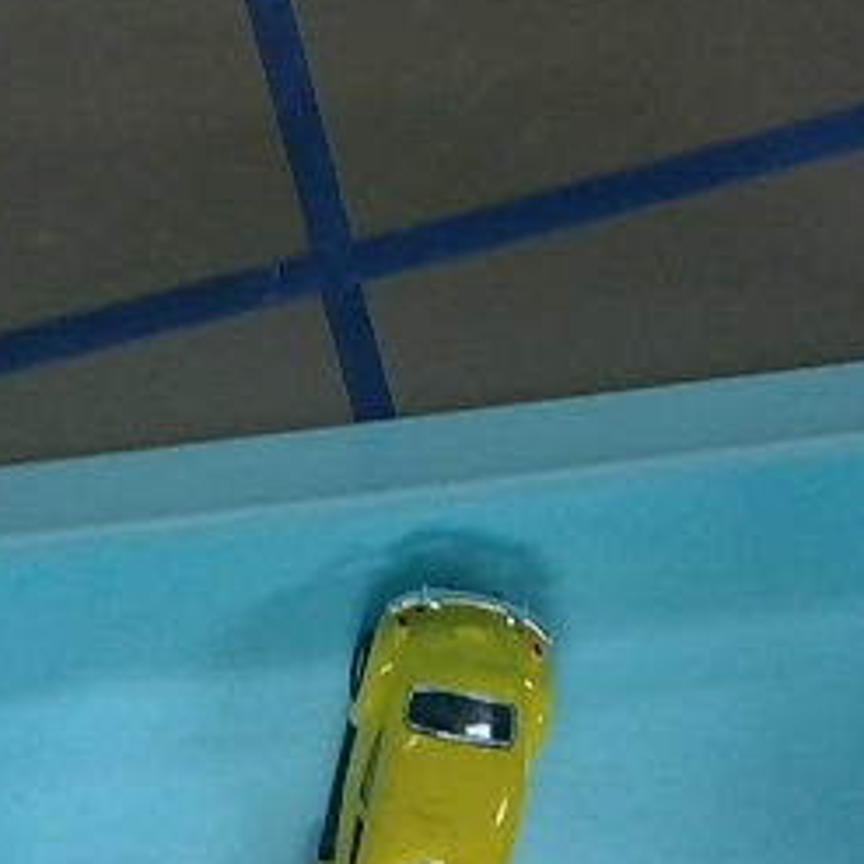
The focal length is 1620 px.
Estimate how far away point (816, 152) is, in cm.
36.8
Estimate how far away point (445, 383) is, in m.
0.379
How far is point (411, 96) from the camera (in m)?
0.366
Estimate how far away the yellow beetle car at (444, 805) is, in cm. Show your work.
Actual size ≈ 4.3 cm
Endpoints: (334, 784), (520, 820)
Size in the image = sqrt((520 - 334)^2 + (820 - 784)^2) = 189 px
Depth = focal length * actual size / size in the image = 1620 * 4.3 / 189 = 36.9 cm
